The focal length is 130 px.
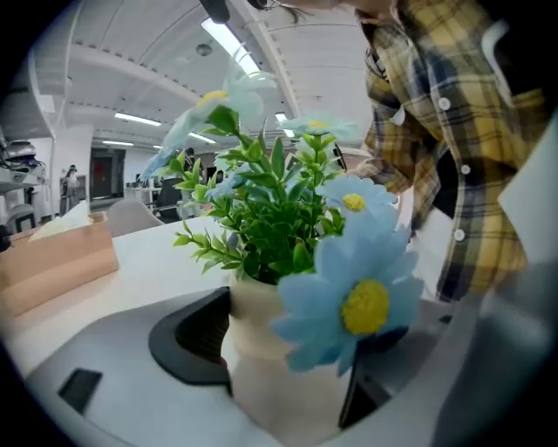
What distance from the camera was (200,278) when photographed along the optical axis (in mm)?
167

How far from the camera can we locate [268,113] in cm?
290.8

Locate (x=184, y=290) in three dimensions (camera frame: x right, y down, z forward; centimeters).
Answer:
(-12.9, 9.1, 14.0)

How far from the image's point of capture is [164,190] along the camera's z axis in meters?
1.421

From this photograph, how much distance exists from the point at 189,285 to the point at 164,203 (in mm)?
1903

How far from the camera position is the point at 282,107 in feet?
8.513

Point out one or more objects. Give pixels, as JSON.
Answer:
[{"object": "wooden box", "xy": [52, 266]}, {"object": "cream flower pot", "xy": [279, 376]}]

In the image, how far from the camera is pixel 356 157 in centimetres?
399.4

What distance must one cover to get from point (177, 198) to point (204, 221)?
144.7 cm

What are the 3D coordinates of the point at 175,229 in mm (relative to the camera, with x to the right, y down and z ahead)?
(-317, 22, 331)

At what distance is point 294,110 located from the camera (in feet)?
7.862

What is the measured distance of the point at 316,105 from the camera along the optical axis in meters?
2.323

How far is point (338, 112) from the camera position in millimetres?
2407
